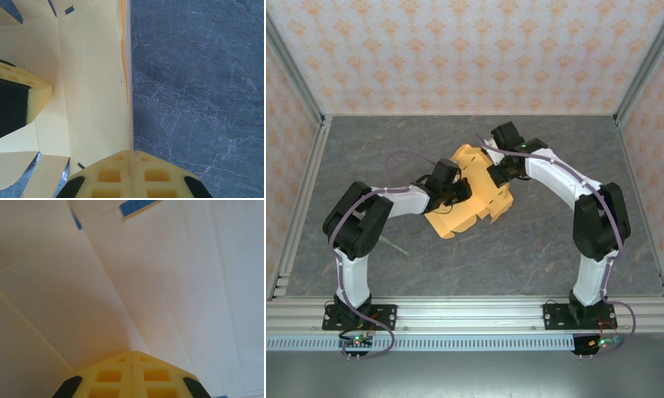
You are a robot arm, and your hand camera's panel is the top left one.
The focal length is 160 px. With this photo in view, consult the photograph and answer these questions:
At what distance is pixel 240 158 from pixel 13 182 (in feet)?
0.867

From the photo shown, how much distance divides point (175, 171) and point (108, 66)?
0.142 meters

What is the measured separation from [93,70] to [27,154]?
122 millimetres

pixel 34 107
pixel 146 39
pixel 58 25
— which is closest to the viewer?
pixel 34 107

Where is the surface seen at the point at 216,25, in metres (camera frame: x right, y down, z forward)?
(0.105, -0.092, 0.201)

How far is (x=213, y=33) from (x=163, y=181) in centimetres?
20.1

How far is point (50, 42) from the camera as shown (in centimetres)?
17.4

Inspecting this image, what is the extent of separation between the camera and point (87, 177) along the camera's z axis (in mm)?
63

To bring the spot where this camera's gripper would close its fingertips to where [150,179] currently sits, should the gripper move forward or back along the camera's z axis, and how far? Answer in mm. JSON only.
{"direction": "back", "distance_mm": 21}

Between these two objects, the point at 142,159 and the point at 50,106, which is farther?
the point at 50,106

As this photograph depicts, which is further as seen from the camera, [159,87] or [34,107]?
[159,87]

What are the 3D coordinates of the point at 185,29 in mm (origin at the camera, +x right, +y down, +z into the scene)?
(64, -84, 199)

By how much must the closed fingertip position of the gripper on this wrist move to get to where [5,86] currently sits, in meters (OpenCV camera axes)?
(-0.088, -0.043, 0.017)

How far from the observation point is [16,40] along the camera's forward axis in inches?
6.82

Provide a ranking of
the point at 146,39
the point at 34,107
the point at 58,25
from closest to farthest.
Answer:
the point at 34,107, the point at 58,25, the point at 146,39

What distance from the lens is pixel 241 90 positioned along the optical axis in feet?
0.671

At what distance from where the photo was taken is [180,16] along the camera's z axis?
0.198 metres

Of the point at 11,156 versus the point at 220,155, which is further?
the point at 220,155

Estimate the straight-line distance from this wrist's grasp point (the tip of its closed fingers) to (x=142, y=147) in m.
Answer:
0.107

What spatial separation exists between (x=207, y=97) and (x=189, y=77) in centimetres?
3.4

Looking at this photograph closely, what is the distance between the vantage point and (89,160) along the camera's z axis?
0.183 m

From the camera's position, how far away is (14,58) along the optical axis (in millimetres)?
173

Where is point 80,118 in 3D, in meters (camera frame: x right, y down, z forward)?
(-0.060, 0.023, 0.182)

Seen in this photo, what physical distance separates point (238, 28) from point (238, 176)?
190 millimetres

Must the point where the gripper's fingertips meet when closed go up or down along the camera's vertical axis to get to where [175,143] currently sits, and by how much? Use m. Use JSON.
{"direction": "down", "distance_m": 0.021}

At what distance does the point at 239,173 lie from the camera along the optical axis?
0.673ft

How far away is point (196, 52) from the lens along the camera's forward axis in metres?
0.200
